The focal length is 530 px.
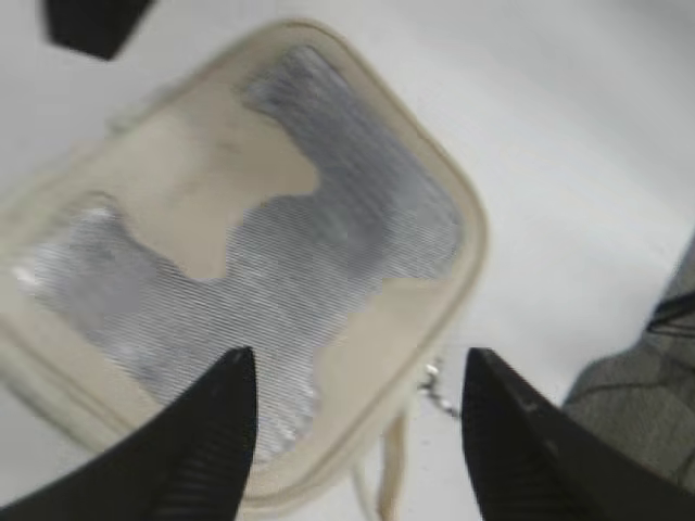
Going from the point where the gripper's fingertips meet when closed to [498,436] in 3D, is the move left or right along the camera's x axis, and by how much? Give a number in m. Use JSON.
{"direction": "right", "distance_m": 0.025}

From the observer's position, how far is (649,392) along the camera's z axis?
4.020 ft

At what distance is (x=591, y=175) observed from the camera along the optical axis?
440 millimetres

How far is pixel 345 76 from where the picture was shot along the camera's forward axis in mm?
230

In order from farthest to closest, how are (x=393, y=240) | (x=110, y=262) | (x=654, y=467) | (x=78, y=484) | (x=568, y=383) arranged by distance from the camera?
(x=654, y=467)
(x=568, y=383)
(x=393, y=240)
(x=110, y=262)
(x=78, y=484)

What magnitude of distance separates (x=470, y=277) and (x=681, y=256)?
1.005 feet

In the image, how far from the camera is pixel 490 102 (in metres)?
0.441

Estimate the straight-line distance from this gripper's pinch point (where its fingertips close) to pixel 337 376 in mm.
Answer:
74

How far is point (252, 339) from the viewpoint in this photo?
0.191 m

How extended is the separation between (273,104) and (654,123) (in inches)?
15.85

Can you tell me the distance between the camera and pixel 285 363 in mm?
190

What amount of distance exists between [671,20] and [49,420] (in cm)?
62.7

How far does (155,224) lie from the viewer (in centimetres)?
19.4

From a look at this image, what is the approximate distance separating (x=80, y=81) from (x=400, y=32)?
24.7 centimetres

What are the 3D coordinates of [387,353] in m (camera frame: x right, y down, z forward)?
(0.015, 0.041, 0.199)

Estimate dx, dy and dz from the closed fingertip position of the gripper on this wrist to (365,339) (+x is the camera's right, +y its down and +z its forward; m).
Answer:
(0.004, 0.004, 0.079)

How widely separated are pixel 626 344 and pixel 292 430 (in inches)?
11.92

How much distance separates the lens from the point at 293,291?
0.654 feet

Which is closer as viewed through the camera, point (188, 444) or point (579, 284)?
point (188, 444)

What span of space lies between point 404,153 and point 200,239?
92mm

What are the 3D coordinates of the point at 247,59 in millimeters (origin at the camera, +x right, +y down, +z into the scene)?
(-41, -76, 221)

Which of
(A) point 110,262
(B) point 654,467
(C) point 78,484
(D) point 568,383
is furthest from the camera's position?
(B) point 654,467

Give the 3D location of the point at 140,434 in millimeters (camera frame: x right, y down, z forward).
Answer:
(-31, 29, 82)

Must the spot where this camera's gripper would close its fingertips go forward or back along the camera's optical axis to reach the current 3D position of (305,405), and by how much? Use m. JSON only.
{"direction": "forward", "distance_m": 0.067}

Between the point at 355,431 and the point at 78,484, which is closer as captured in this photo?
the point at 78,484

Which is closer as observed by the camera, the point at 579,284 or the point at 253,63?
the point at 253,63

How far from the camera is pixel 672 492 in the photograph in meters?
0.068
